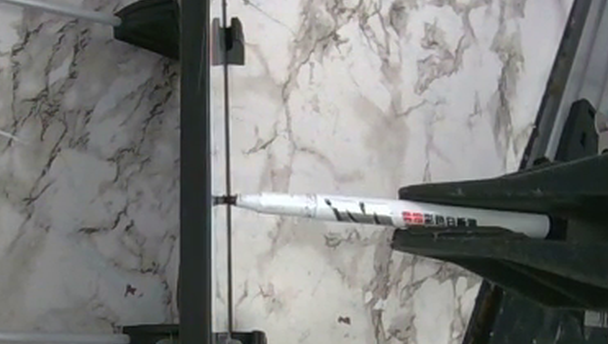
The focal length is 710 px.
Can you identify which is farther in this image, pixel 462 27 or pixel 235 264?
pixel 462 27

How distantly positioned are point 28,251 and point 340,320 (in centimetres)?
18.4

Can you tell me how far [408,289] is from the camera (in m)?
0.449

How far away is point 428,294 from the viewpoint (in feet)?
1.511

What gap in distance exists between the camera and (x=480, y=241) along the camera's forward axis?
10.20 inches

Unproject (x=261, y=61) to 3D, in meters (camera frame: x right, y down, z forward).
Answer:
(-0.026, -0.063, 0.424)

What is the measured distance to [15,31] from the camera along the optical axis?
0.324 meters

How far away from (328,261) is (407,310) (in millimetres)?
69

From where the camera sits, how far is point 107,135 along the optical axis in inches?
13.39

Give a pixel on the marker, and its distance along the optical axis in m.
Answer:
[387, 213], 0.268 m

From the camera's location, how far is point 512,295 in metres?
0.512

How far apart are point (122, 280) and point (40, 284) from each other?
39 mm

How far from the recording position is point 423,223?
0.272m

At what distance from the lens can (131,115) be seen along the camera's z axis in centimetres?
35.2

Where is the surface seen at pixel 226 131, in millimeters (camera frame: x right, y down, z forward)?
(-43, -21, 390)

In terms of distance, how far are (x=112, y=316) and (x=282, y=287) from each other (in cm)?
10.4

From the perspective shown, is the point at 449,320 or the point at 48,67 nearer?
the point at 48,67
